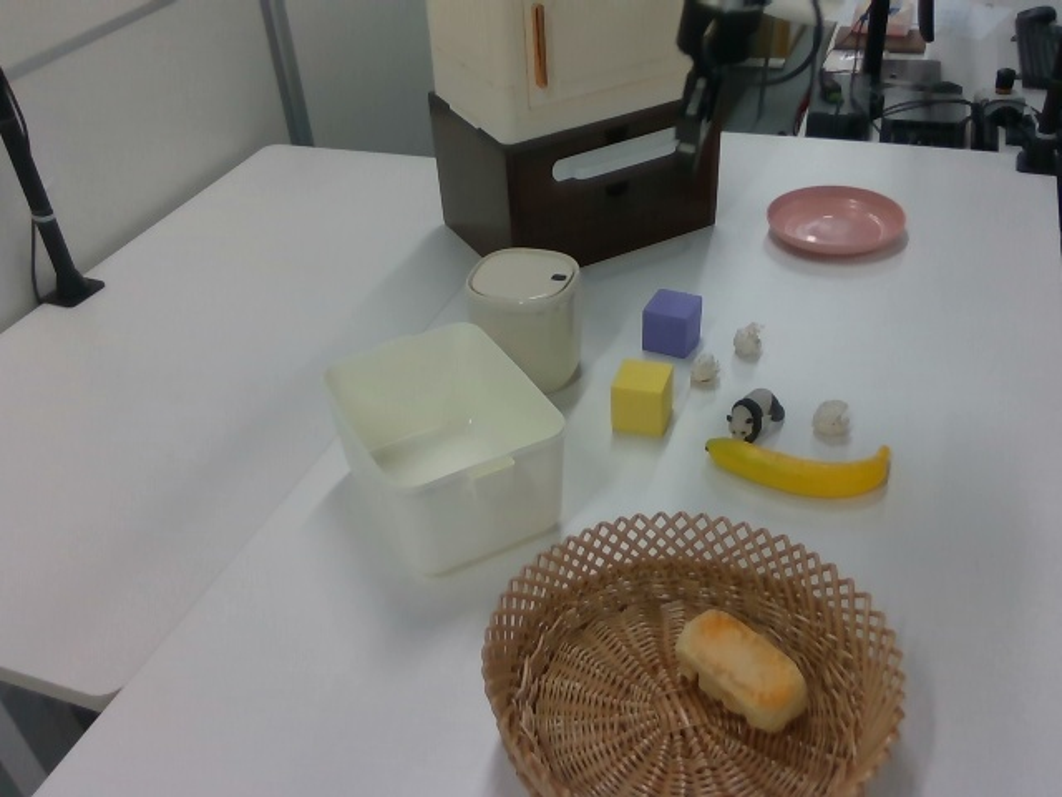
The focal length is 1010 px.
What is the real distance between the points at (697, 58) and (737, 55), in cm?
3.7
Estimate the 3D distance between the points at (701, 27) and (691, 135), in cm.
11.0
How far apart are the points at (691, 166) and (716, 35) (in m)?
0.150
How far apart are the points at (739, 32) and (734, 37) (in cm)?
0.6
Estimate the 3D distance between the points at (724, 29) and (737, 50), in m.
0.027
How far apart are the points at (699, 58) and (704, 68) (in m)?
0.010
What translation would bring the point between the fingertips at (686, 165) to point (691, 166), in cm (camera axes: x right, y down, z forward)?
0.3, 0.5, -1.5
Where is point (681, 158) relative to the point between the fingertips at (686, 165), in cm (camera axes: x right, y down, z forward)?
-0.8, -0.3, -1.8
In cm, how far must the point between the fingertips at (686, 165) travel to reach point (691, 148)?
3.0
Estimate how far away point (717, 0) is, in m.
0.911
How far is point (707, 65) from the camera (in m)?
0.956
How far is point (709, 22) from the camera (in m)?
0.933
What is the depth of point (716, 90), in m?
0.988
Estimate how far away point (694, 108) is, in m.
0.965
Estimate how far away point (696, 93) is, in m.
0.968
